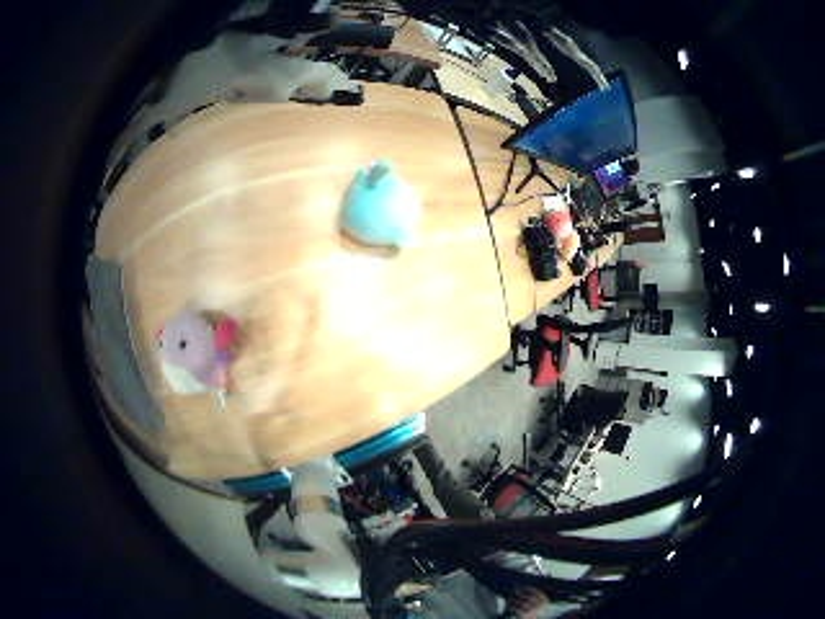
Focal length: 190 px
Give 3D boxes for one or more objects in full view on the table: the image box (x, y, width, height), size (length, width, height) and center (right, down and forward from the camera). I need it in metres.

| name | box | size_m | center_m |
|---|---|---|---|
| light blue plush toy | [340, 160, 83, 88] | [0.106, 0.094, 0.116] | [-0.050, -0.138, 0.256] |

